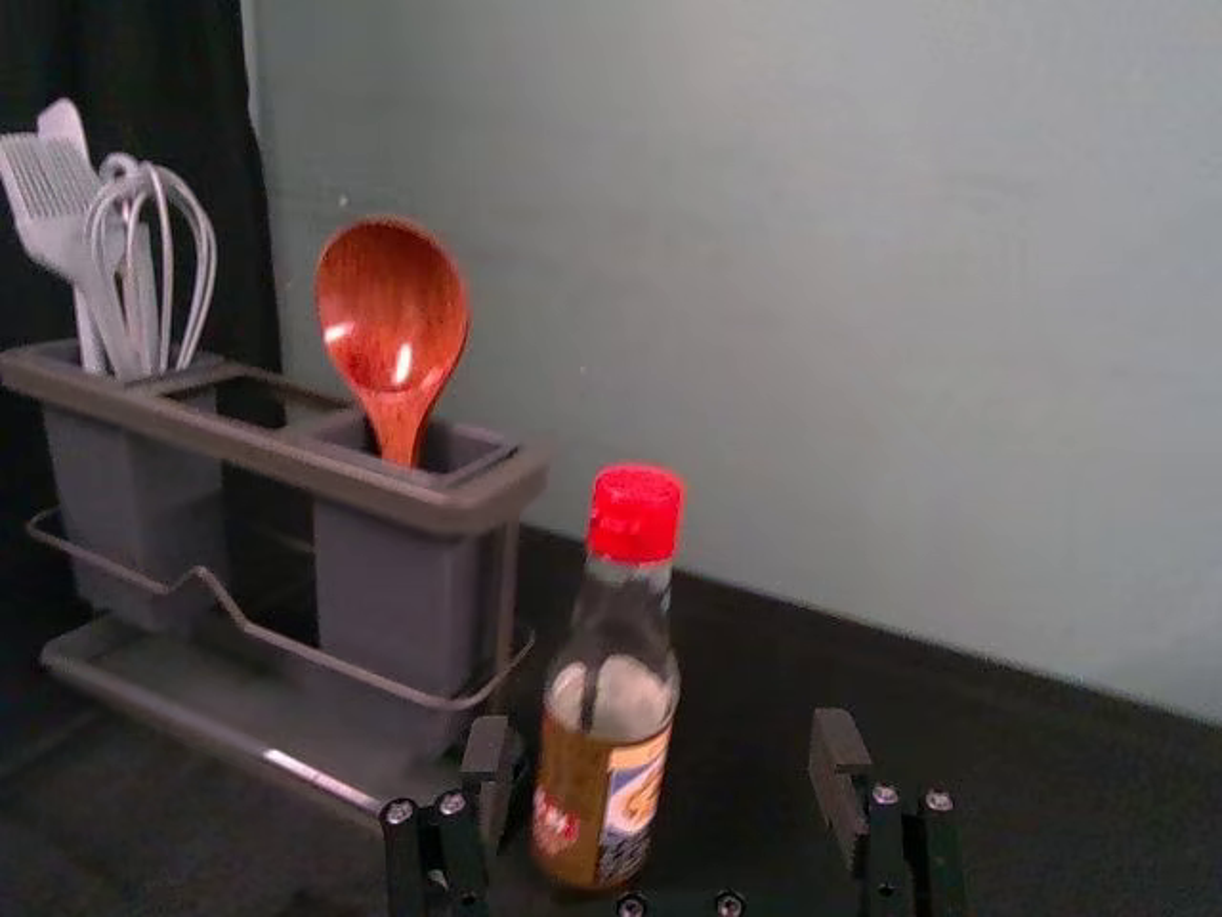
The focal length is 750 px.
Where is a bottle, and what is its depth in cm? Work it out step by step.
Location: (606, 726)
Opposite edges: (549, 667), (679, 688)
Size in the image = sqrt((679 - 549)**2 + (688 - 667)**2) = 132 px
Real size ~ 4.6 cm
Distance from the camera = focal length * real size / size in the image = 750 * 4.6 / 132 = 26.1 cm
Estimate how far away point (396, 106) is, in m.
0.819
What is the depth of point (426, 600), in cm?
25.9
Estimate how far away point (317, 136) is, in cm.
86.6
